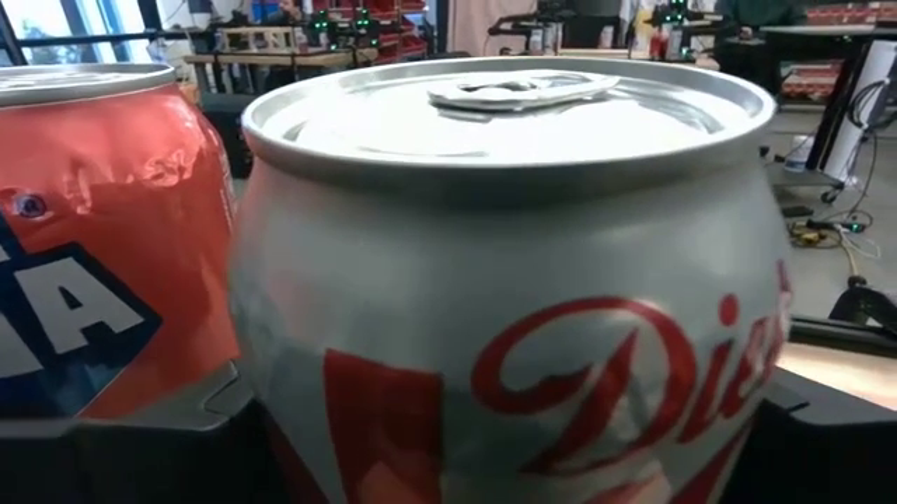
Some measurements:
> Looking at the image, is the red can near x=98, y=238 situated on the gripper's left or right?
left
